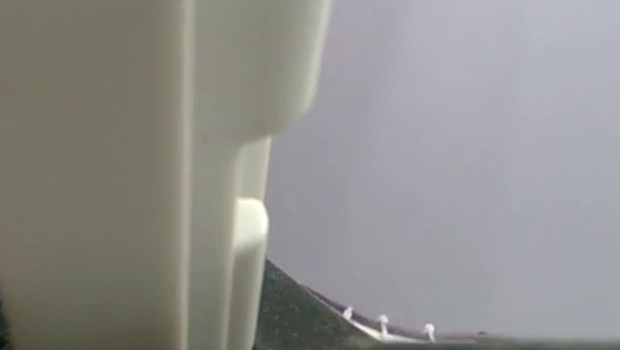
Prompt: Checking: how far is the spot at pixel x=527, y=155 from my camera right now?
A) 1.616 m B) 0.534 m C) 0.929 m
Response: C)

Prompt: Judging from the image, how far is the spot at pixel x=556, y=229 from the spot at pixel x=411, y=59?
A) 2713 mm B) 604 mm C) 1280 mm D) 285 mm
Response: D)

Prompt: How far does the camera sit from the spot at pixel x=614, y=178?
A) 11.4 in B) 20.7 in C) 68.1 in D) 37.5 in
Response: D)

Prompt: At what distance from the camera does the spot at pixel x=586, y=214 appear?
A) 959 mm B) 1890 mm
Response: A)

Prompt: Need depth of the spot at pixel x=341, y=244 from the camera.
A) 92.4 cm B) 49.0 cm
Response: A)

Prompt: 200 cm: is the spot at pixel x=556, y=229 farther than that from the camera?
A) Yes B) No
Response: B)

